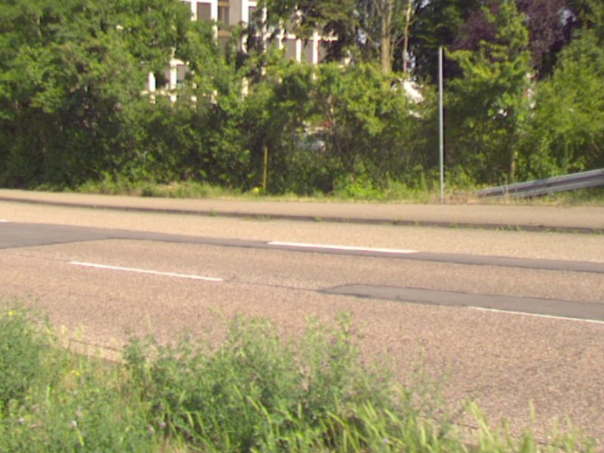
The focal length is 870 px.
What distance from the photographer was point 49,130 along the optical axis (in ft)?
109

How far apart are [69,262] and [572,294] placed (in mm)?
6939

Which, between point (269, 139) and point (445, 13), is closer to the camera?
point (269, 139)

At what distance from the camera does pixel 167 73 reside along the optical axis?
39875mm

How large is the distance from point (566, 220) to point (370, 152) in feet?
38.0

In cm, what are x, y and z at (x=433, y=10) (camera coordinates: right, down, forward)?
(658, -1047, 4307)

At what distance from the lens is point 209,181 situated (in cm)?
2702

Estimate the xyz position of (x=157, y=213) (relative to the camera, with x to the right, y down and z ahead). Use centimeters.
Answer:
(-366, -33, 2195)

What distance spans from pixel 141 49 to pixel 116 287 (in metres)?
32.0

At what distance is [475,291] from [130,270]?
15.0 feet

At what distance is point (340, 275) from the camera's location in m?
9.96

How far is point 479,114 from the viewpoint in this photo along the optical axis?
22.9m

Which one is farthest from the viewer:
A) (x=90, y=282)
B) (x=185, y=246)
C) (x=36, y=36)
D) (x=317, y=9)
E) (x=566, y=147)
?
(x=317, y=9)

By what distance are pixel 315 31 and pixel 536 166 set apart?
97.8ft

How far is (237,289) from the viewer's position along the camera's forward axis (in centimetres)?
887

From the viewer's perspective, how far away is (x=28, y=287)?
9.33 meters

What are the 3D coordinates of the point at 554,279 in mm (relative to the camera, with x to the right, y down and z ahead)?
(2624, 531, 9208)

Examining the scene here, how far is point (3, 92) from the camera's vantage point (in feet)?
108

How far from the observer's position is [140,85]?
29417 millimetres

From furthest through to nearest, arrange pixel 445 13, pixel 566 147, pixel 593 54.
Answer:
pixel 445 13 > pixel 593 54 > pixel 566 147

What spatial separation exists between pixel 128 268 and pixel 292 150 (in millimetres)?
19326

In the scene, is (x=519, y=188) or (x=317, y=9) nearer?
(x=519, y=188)

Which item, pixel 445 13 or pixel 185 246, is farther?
pixel 445 13
